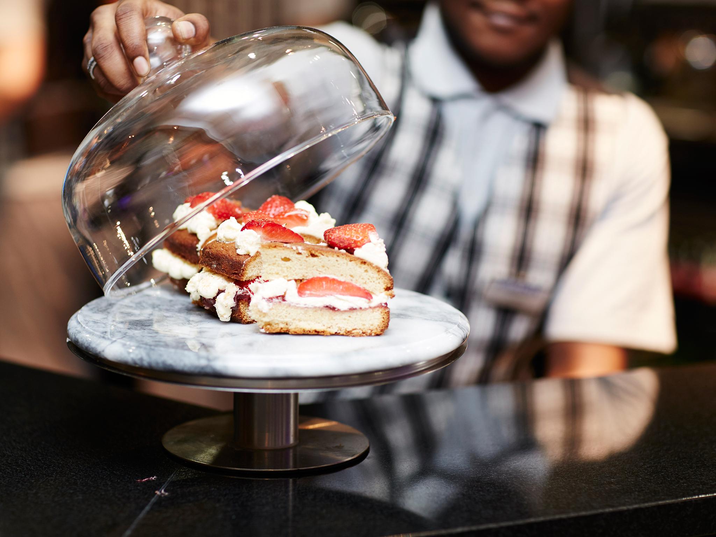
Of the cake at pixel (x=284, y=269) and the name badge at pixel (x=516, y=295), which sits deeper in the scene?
Farther: the name badge
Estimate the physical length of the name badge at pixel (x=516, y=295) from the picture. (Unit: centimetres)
Somewhere around 8.1 centimetres.
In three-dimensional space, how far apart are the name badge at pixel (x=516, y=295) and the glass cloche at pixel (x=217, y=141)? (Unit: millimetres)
roughly 720 millimetres
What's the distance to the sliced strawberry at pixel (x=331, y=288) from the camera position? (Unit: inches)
It's about 31.3 inches away.
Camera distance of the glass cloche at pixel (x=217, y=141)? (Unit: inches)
Maybe 31.3 inches.
